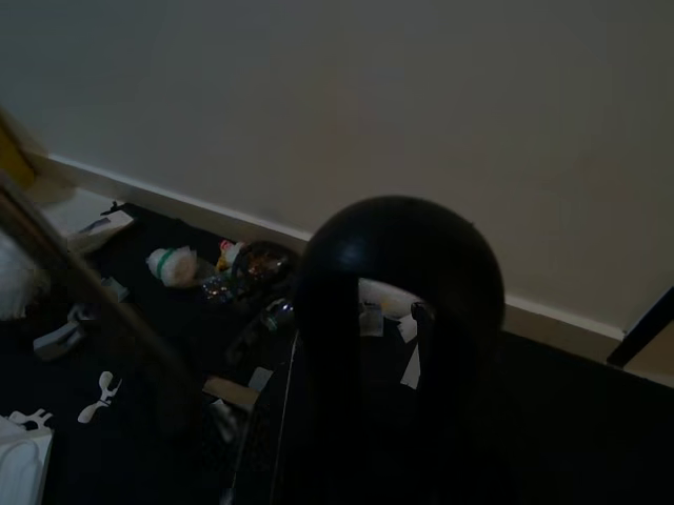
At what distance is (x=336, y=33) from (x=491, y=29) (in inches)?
6.43

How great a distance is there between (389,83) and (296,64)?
12.0 centimetres

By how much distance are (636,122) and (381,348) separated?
1.484ft

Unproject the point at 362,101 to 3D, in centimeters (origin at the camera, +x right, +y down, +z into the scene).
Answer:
(3.6, -17.5, 51.5)

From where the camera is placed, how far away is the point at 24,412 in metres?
0.67

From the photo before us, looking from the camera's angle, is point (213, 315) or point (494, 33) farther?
point (213, 315)

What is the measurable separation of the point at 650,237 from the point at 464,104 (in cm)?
25.7

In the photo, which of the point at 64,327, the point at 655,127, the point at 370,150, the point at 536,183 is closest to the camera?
the point at 655,127

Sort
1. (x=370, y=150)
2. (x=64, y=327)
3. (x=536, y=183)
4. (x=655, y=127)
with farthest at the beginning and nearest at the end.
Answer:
1. (x=64, y=327)
2. (x=370, y=150)
3. (x=536, y=183)
4. (x=655, y=127)

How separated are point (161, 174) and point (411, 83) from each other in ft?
1.85

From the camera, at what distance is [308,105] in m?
0.56

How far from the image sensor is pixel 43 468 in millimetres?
609

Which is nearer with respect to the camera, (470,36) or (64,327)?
(470,36)

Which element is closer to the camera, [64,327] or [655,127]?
[655,127]

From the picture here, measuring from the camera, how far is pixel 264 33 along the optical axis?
0.51 meters

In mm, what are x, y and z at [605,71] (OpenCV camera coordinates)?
(245, -158, 382)

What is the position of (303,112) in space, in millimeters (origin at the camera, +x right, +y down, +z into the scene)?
(-39, -179, 567)

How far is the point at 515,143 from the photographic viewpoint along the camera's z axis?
46.8 centimetres

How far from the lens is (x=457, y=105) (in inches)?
18.33

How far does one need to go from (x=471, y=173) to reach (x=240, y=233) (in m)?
0.48

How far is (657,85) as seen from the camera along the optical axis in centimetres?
37.2

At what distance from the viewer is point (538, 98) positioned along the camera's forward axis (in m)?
0.42

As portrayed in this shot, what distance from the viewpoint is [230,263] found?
31.07 inches
